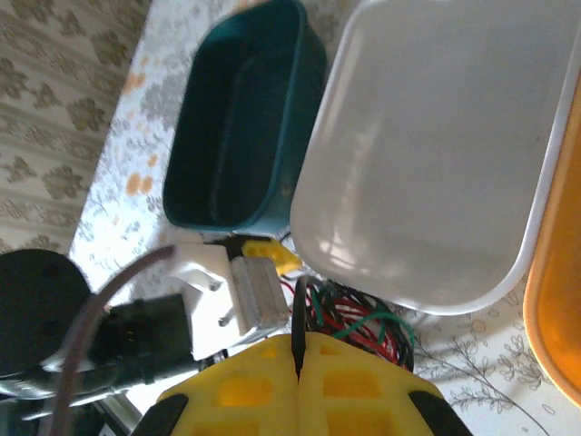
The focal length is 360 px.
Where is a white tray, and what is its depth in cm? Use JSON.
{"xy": [422, 190], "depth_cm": 29.0}
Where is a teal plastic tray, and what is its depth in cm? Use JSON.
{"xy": [252, 95], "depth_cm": 43.6}
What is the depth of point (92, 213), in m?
0.626
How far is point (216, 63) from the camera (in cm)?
45.3
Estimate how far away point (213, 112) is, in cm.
45.5
